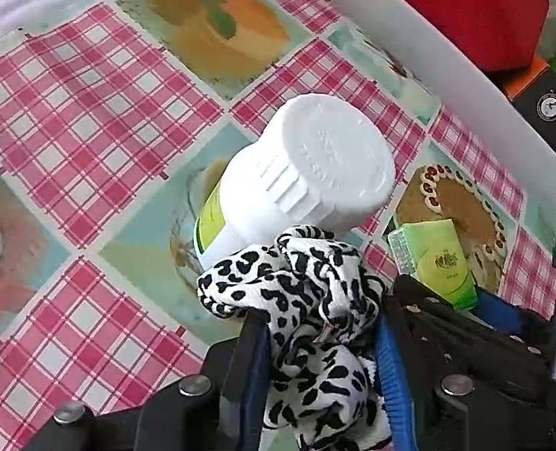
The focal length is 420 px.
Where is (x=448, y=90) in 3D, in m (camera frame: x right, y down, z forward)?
(0.171, -0.137, 0.379)

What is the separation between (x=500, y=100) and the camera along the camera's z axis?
0.358 meters

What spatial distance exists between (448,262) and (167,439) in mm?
222

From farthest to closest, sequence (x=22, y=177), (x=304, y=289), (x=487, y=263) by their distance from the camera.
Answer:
(x=487, y=263), (x=22, y=177), (x=304, y=289)

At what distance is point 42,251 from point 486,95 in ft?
1.303

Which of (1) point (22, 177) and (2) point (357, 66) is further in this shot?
(2) point (357, 66)

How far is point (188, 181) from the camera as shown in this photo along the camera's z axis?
22.1 centimetres

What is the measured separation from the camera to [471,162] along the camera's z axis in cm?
33.1

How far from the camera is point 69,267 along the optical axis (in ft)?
0.582

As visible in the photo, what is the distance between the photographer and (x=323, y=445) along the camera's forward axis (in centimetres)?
10.0

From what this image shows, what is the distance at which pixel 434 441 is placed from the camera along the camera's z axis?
0.210 feet

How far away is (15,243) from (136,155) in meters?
0.080

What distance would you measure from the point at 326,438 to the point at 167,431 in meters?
0.050

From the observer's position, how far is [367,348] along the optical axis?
10.9cm

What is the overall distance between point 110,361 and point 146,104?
0.464 ft

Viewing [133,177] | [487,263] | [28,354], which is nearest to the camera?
[28,354]

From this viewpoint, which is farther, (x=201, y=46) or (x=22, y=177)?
(x=201, y=46)

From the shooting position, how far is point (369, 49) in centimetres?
33.1

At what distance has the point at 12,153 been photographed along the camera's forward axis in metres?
0.178

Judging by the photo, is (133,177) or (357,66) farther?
(357,66)

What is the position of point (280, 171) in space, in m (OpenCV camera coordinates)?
(0.001, -0.017, 0.130)

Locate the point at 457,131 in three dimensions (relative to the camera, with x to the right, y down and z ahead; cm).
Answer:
(15.9, -8.3, 33.7)

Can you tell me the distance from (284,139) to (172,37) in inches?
6.65
